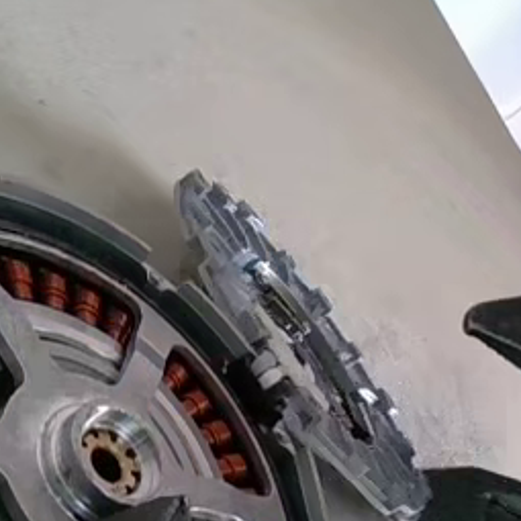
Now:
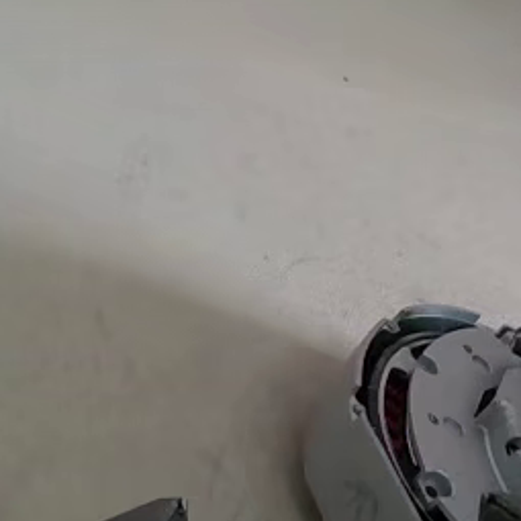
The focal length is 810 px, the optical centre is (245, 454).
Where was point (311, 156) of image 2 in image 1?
out of view
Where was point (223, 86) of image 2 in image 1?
out of view
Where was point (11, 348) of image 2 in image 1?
out of view
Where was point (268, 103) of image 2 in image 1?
out of view
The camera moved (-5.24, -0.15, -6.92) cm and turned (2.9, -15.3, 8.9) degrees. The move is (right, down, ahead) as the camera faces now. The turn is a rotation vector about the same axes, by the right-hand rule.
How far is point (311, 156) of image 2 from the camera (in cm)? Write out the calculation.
In image 1: out of view, so can't triangulate
Depth ≈ 28.2 cm
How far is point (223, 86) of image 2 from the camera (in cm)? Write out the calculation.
In image 1: out of view, so can't triangulate
Depth ≈ 28.3 cm
